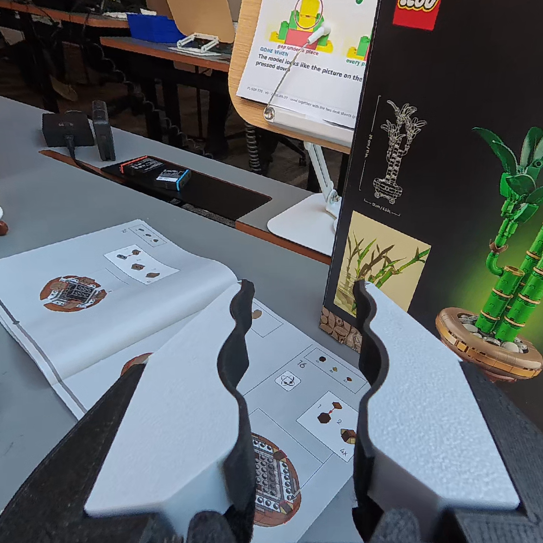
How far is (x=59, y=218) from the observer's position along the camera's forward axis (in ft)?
1.591

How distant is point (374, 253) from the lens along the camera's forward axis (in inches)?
10.59

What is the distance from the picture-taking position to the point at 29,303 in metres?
0.350

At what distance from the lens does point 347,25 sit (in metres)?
0.368

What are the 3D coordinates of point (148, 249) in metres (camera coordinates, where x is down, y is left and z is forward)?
(-0.019, 0.132, 0.437)

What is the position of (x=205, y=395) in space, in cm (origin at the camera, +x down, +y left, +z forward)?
(2.9, 1.4, 8.3)

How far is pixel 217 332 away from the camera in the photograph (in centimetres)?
10.4

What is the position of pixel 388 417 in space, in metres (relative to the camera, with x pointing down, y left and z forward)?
(0.031, -0.025, 0.073)

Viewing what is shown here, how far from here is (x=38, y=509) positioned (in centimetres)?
6.2

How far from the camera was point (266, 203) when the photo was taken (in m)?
0.567

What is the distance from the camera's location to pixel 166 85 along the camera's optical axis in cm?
251.0

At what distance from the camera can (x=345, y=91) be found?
1.216 feet
